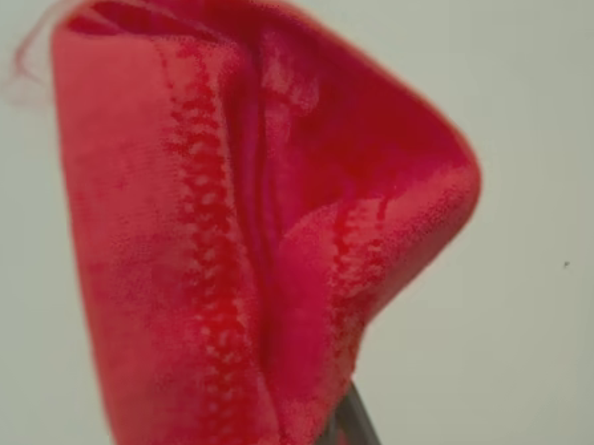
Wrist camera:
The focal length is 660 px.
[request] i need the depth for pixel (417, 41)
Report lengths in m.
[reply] 0.563
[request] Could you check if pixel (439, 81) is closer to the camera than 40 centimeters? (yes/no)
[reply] no
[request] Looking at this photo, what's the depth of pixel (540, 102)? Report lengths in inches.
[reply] 22.5
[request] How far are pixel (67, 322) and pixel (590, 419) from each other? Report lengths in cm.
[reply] 49.4
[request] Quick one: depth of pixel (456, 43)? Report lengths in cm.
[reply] 56.5
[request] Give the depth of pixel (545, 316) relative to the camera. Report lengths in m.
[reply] 0.581
